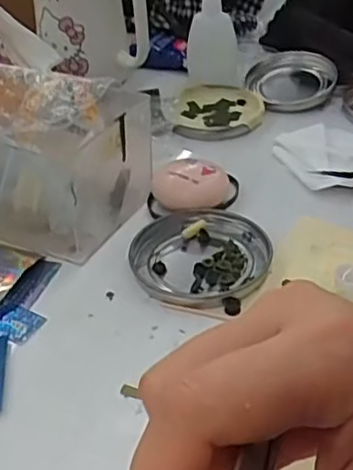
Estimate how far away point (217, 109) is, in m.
0.514
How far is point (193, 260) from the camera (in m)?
0.364
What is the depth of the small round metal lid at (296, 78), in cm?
55.3
